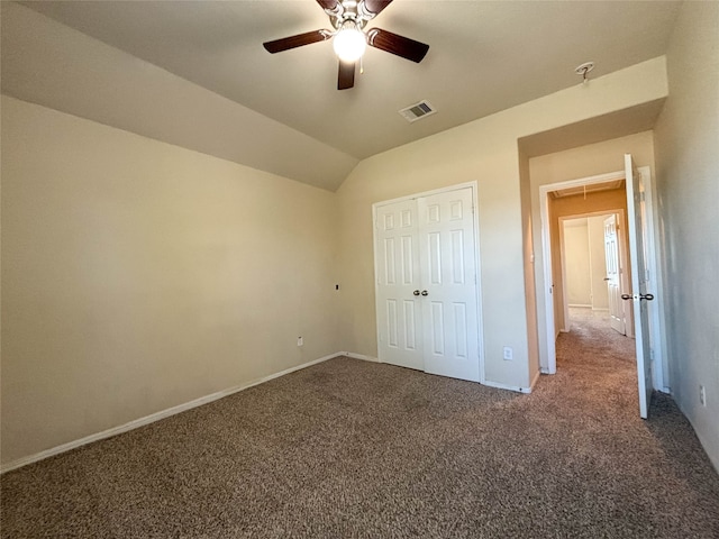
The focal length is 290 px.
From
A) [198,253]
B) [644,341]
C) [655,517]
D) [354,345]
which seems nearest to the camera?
[655,517]

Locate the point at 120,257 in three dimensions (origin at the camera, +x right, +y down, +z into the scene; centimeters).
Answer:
(-208, -10, 252)

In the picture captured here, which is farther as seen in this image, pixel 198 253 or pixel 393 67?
pixel 198 253

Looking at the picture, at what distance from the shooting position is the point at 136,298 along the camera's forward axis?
2.60m

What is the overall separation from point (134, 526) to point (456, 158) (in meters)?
3.89

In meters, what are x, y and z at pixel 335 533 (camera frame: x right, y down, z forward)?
(-0.12, 1.29, 1.41)

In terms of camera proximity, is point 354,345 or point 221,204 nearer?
point 221,204

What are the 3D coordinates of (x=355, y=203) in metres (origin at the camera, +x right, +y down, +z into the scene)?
(-0.06, -0.98, 4.32)

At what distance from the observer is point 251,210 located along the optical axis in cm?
351

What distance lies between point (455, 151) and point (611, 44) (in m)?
1.43

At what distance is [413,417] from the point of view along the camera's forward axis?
8.20ft

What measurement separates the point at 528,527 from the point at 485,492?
10.0 inches

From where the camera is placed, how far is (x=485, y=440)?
2.12 m

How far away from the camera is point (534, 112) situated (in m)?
2.81

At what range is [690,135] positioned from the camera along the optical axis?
1.89 m

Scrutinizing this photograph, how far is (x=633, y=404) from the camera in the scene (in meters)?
2.55

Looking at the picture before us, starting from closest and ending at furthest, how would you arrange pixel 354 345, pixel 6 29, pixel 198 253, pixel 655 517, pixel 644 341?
pixel 655 517
pixel 6 29
pixel 644 341
pixel 198 253
pixel 354 345

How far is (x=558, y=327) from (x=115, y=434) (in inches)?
254

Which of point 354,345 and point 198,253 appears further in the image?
point 354,345

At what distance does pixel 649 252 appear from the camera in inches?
113

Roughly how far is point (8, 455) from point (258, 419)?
64.8 inches

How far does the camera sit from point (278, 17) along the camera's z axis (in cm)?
182

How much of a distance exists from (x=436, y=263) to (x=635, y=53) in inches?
92.0
